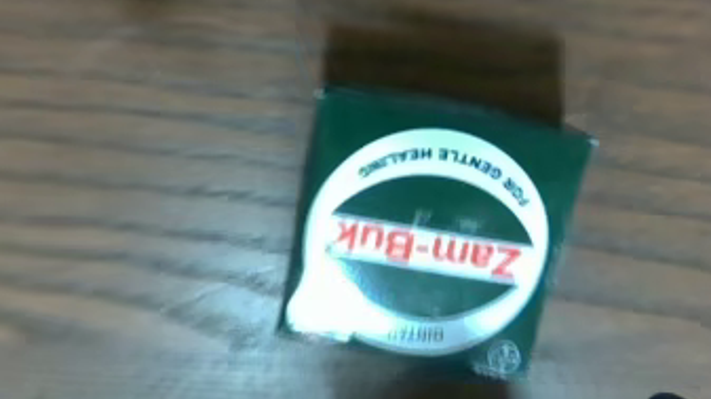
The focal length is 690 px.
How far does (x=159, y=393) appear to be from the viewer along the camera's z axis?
20.2 centimetres

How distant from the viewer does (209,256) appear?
190 millimetres

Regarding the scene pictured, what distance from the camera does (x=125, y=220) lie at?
0.186 meters

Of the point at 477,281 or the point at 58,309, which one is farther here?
the point at 58,309

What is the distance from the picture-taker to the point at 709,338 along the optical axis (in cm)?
20.1

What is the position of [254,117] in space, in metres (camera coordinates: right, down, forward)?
(-0.027, -0.022, 0.179)

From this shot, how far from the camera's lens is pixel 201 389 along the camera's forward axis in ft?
0.663

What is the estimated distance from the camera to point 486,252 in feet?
0.531

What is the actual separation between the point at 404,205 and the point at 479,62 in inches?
1.79

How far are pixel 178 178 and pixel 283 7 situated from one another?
54mm

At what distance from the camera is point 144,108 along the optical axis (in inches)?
6.99

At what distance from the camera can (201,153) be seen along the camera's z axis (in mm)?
181

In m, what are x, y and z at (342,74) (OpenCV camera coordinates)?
(-0.004, -0.032, 0.177)

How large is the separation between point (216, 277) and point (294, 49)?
6.7 cm

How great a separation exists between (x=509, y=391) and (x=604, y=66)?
95 mm

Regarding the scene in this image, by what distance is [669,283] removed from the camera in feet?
0.644

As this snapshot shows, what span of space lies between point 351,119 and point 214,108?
43 mm

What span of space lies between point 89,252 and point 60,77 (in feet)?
0.162

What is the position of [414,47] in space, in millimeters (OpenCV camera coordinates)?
(15, -39, 175)

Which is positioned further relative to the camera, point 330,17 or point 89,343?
point 89,343

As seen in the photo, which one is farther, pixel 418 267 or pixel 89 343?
pixel 89 343
